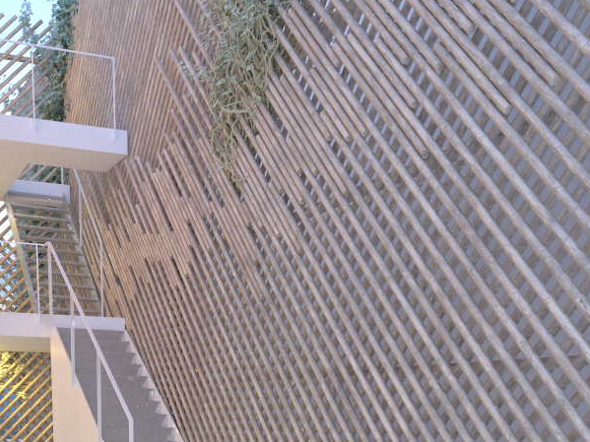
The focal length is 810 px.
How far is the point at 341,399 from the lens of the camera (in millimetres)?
3577

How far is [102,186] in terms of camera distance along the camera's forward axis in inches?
275

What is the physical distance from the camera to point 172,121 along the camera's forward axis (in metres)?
5.86

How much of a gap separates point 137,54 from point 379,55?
10.5 ft

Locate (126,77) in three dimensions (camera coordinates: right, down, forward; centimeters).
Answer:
(-124, -97, 674)

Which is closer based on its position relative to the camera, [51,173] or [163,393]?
[163,393]

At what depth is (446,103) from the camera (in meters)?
3.38

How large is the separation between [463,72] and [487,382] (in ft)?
3.48

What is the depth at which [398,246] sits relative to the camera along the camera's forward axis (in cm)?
349

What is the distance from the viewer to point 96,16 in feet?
24.7

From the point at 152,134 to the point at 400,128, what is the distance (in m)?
2.98

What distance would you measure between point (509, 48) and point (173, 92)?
3038 millimetres

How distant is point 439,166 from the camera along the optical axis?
334 cm

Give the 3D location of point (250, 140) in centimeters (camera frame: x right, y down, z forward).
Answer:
(-23, -38, 464)

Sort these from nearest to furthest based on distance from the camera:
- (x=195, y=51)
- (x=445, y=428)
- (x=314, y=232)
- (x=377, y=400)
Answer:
(x=445, y=428) → (x=377, y=400) → (x=314, y=232) → (x=195, y=51)

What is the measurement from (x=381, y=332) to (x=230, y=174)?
1.78 m

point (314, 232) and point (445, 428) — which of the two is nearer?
point (445, 428)

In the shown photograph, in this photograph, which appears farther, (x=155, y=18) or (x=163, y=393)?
(x=155, y=18)

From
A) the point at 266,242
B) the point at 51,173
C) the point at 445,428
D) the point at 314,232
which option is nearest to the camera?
the point at 445,428

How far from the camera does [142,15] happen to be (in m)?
6.48

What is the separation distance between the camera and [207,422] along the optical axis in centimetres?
484

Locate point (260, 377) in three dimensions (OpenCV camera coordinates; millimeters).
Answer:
(-175, 773, 4263)

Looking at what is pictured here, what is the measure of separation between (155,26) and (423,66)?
3266 millimetres
